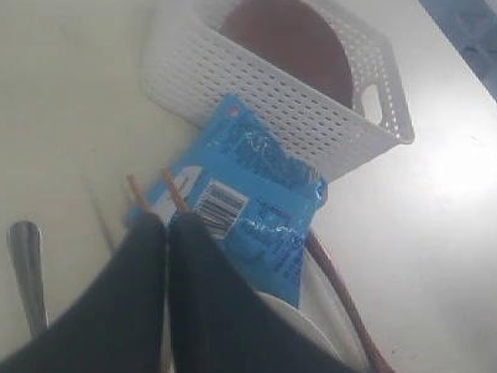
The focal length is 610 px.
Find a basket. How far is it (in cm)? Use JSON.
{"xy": [192, 66], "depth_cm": 44.6}
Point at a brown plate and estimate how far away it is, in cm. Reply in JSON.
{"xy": [271, 24], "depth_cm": 55.1}
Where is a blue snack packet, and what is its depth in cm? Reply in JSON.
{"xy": [257, 196], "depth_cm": 38.7}
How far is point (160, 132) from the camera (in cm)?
46.5
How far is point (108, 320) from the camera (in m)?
0.08
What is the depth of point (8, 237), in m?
0.34
